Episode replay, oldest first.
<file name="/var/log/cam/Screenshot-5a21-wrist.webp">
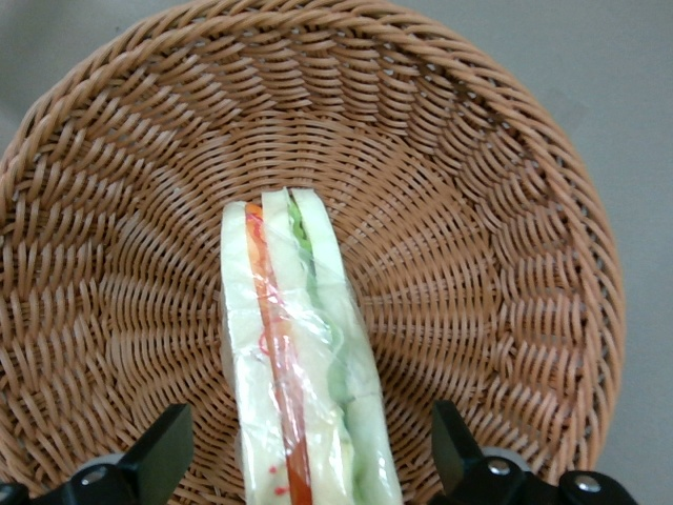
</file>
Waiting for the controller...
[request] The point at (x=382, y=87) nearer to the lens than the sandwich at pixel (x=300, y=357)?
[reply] No.
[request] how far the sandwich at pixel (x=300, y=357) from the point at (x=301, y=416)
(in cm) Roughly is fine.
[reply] 2 cm.
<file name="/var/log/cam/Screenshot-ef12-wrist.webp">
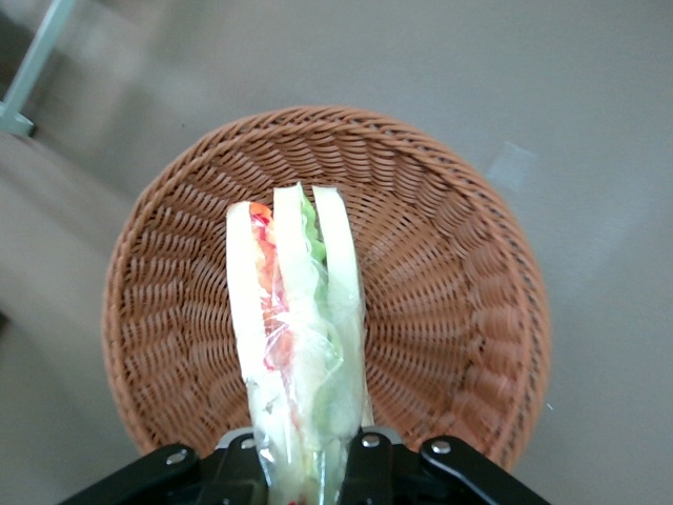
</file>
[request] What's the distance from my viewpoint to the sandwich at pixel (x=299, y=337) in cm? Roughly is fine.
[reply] 13 cm.
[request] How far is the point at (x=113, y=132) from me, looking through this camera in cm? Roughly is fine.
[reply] 34 cm.
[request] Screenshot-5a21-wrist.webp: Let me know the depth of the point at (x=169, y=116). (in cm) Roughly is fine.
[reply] 20 cm.
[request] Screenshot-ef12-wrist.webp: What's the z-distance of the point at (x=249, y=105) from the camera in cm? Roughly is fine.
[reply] 32 cm.
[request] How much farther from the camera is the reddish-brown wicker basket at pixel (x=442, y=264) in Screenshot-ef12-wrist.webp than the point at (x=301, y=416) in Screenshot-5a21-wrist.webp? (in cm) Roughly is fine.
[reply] 17 cm.
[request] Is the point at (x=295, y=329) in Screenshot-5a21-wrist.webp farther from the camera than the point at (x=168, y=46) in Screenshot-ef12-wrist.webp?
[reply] No.
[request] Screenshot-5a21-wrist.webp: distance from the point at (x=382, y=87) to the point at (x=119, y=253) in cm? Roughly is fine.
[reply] 17 cm.
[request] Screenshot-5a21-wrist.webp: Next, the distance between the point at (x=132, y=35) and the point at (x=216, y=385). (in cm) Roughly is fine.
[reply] 18 cm.
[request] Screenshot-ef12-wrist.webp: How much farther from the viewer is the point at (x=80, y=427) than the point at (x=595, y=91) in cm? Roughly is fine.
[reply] 7 cm.
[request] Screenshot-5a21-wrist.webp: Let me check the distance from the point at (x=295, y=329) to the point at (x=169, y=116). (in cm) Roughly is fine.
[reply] 13 cm.
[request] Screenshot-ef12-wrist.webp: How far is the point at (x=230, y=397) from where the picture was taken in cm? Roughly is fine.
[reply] 32 cm.
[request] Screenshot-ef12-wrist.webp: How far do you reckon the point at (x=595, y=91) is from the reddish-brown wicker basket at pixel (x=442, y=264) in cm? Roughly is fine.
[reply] 16 cm.
